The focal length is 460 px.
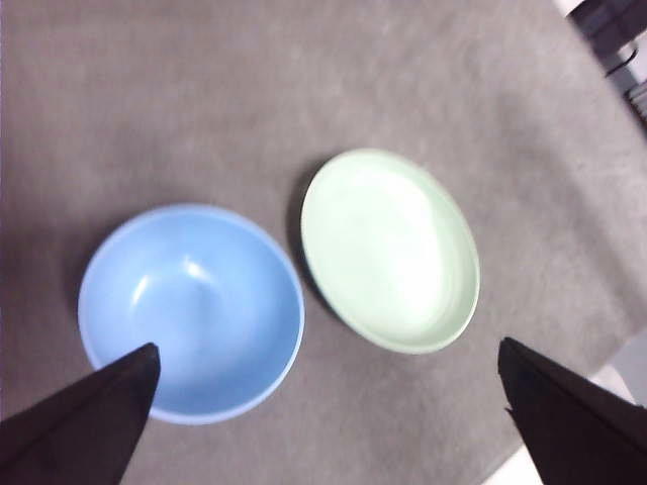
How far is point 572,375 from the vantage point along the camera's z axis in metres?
0.098

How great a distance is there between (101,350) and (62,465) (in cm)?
20.0

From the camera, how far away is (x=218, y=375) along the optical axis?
0.315m

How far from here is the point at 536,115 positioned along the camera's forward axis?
2.318 feet

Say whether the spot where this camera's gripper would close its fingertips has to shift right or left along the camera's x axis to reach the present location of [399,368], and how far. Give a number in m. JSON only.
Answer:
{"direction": "right", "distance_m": 0.060}

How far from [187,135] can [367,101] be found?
0.730 feet

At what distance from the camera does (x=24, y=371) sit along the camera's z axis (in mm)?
275

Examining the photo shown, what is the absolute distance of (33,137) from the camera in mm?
326

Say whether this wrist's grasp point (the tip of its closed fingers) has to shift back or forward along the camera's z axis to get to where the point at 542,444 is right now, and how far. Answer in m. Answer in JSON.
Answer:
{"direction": "back", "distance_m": 0.023}

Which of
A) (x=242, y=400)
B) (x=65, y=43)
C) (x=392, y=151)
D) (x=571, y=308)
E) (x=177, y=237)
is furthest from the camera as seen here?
(x=571, y=308)

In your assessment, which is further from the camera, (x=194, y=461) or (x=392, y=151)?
(x=392, y=151)

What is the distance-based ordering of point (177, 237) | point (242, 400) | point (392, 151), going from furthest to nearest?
point (392, 151) > point (177, 237) > point (242, 400)

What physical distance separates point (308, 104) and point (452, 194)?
19.6 centimetres

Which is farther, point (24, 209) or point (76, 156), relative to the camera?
point (76, 156)

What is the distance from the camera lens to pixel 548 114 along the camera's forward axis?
0.727 m

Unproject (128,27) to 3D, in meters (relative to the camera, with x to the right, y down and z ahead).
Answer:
(-0.176, -0.187, 0.401)

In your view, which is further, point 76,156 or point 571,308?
point 571,308

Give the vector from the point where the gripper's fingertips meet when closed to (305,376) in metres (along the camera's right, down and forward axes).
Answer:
(-0.021, 0.076, 0.239)

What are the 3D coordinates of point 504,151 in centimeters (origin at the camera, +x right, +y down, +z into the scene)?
(23.6, -12.5, 62.6)

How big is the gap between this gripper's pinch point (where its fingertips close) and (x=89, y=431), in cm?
5.9

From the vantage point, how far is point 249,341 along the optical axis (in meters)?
0.334

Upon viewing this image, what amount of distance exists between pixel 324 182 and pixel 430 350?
6.94 inches

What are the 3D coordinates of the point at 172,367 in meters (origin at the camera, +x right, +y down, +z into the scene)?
(-0.107, 0.084, 0.309)

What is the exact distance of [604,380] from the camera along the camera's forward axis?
54.6 centimetres

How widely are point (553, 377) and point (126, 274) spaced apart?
0.273 metres

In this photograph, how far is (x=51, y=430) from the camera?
82 millimetres

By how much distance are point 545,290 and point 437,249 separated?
175 millimetres
